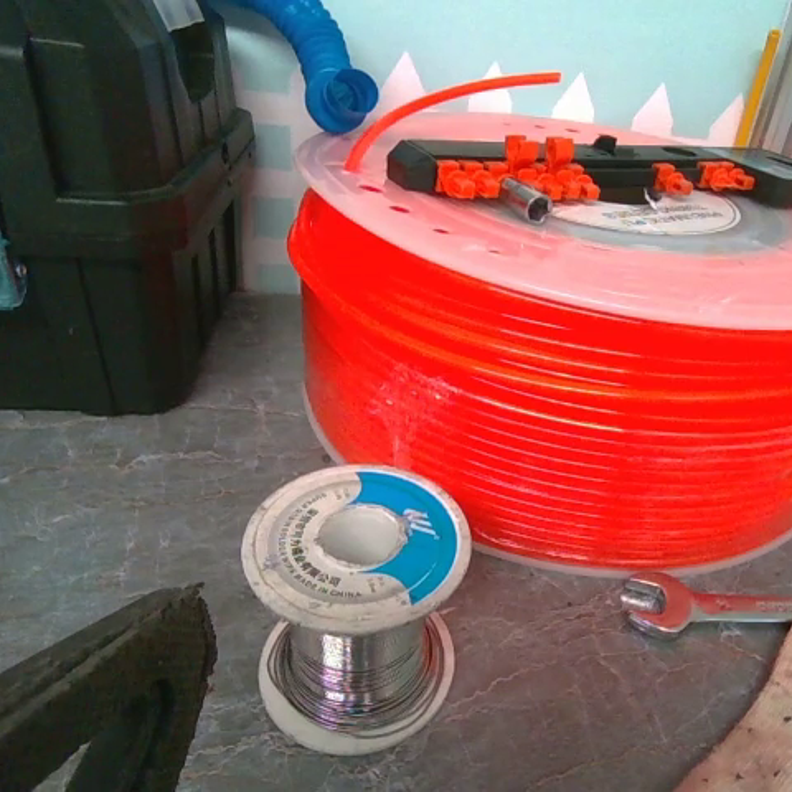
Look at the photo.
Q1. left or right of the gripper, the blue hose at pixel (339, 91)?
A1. left

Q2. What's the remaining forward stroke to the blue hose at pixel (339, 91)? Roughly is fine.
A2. 0.27 m

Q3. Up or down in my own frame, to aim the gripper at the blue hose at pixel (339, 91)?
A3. up

